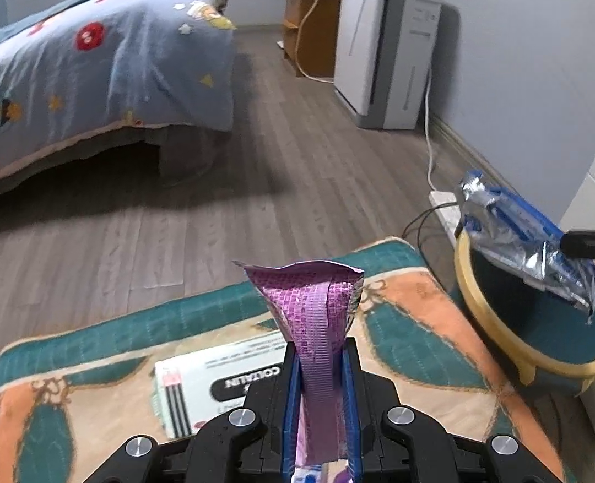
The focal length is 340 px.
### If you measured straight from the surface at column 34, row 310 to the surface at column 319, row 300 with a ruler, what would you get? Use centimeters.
75.8 cm

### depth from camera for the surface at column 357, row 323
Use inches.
12.1 in

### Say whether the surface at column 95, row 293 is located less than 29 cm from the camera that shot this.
no

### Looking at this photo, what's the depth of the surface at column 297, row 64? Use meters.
1.558 m

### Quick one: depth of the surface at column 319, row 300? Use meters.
0.115 m

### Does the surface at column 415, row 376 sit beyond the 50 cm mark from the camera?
no

